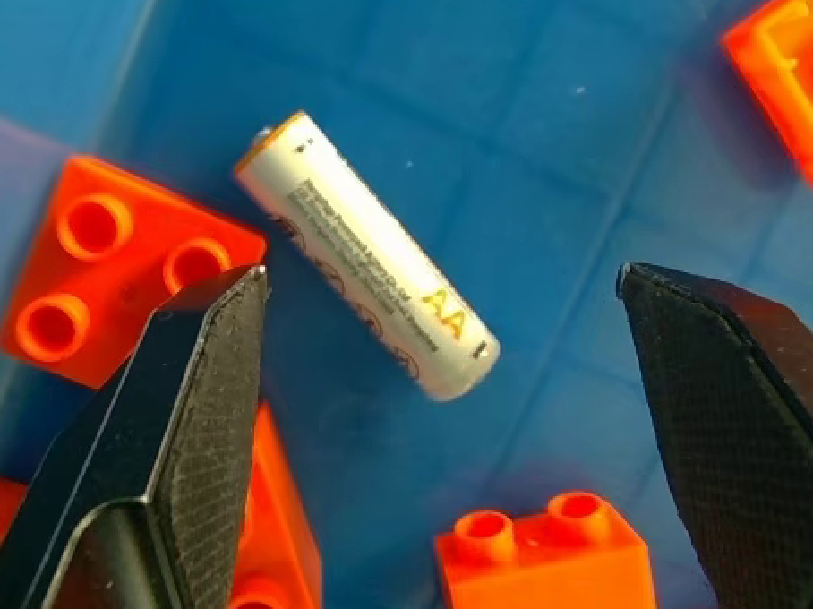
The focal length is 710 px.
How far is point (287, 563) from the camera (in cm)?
11.1
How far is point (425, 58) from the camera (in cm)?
11.9
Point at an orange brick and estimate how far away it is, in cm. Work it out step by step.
Pixel: (548, 590)
Endpoints: (447, 607), (649, 567)
Span in pixels = √((649 - 447)² + (607 - 567)²) = 206 px
Real span ≈ 3.4 cm
Distance from the camera = focal length × real span / span in pixels = 710 × 3.4 / 206 = 11.7 cm
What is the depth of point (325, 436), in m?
0.13
